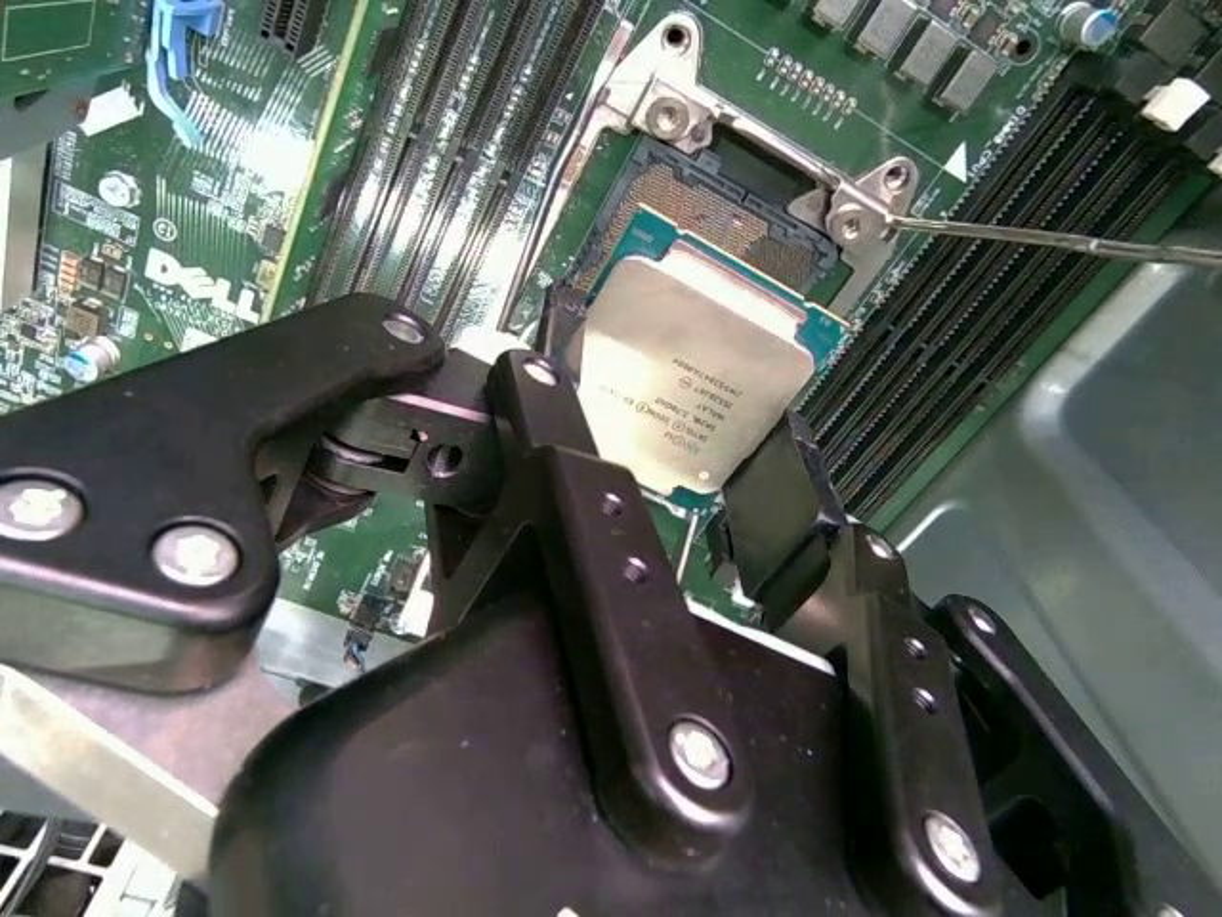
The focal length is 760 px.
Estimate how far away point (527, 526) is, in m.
0.09
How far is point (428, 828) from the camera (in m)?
0.05
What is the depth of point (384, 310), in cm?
10.7
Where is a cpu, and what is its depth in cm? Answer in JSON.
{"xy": [699, 381], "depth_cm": 14.5}
